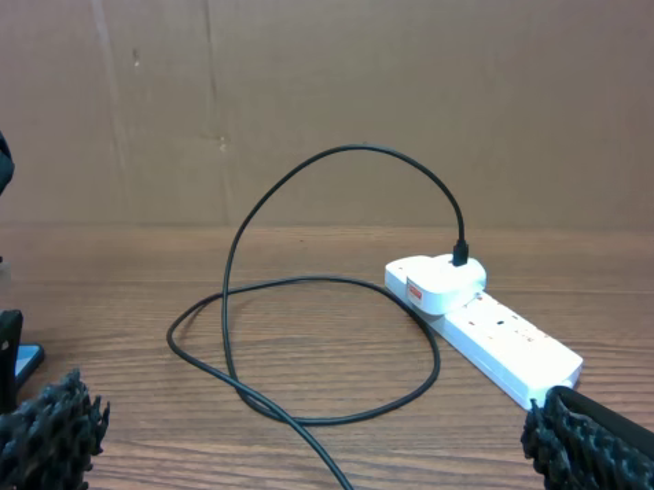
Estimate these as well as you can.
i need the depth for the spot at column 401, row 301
around 445 millimeters
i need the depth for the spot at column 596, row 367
around 362 millimeters
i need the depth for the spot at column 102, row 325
around 431 millimeters
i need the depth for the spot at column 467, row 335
around 366 millimeters
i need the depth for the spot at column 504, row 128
around 565 millimeters
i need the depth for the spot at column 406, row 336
around 405 millimeters
